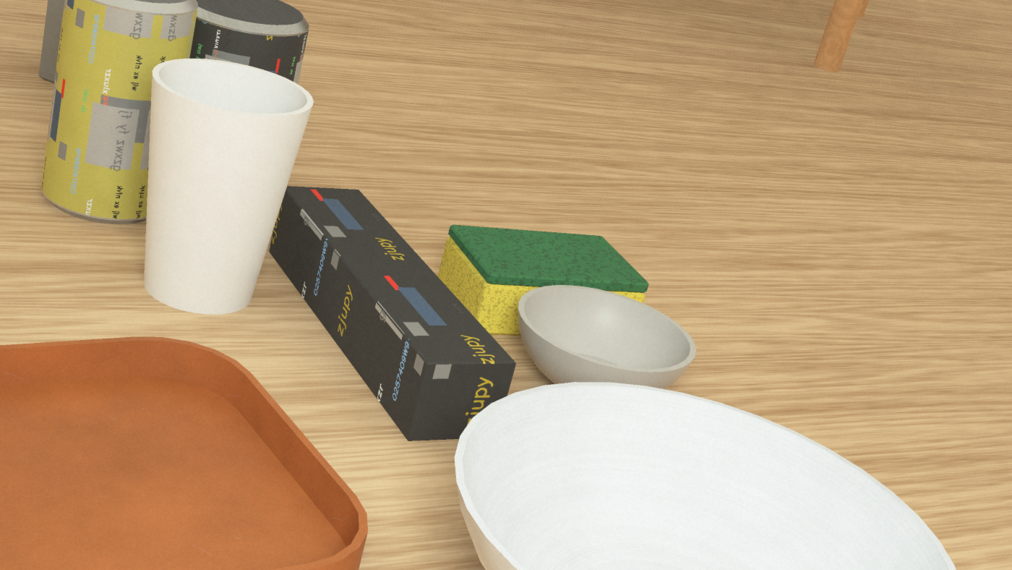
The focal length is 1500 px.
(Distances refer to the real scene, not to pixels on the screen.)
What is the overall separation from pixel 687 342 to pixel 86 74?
332mm

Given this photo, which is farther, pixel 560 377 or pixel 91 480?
pixel 560 377

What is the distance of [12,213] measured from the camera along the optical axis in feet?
2.545

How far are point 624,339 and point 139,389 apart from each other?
262 millimetres

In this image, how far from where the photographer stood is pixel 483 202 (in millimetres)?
962

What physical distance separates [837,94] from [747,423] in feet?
3.002

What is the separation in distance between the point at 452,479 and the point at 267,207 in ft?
0.544

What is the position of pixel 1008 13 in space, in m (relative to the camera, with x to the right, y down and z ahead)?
(0.763, -0.412, 2.274)

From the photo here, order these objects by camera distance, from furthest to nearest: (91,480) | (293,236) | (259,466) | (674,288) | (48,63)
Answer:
(48,63) > (674,288) > (293,236) > (259,466) > (91,480)

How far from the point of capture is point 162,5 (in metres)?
0.751

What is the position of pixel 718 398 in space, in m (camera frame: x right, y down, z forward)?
(0.111, 0.059, 0.779)

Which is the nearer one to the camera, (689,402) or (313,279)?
(689,402)

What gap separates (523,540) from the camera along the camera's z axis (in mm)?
586

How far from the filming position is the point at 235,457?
1.997 ft

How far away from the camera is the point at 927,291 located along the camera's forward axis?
1.013 m

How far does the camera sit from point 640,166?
111.4 cm

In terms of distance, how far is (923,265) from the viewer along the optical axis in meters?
1.061
